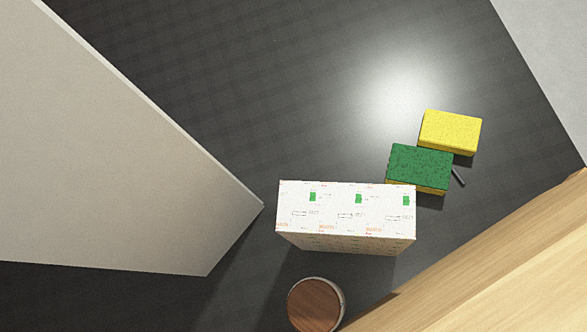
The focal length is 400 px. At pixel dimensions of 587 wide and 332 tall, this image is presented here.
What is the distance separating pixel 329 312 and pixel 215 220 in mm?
194

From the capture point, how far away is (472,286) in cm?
21.2

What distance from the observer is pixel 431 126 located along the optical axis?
2.142 feet

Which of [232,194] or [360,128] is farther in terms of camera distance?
[360,128]

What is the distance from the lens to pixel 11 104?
22.2cm

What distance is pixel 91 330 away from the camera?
26.60 inches

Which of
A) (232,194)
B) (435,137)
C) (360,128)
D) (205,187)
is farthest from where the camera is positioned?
(360,128)

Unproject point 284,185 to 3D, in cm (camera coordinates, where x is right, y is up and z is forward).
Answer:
(-1.0, -2.2, 46.0)

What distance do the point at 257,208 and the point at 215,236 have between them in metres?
0.10

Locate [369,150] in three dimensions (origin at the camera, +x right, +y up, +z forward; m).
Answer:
(0.130, 0.027, 0.692)

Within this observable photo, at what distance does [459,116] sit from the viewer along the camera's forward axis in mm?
651

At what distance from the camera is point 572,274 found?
7.11 inches

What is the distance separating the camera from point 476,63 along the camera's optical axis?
0.71 meters

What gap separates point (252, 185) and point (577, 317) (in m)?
0.57

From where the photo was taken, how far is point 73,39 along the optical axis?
0.747 ft

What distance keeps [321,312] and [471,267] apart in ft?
0.88

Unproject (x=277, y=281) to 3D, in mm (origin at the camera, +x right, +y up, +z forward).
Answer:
(-25, -186, 653)

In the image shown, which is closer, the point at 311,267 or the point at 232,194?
the point at 232,194

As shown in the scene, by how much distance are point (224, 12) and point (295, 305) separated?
23.30 inches

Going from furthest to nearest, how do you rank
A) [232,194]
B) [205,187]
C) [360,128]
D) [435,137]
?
1. [360,128]
2. [435,137]
3. [232,194]
4. [205,187]

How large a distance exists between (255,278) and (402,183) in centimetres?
28.1

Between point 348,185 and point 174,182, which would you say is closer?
point 174,182

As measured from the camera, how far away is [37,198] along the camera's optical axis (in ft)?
0.92
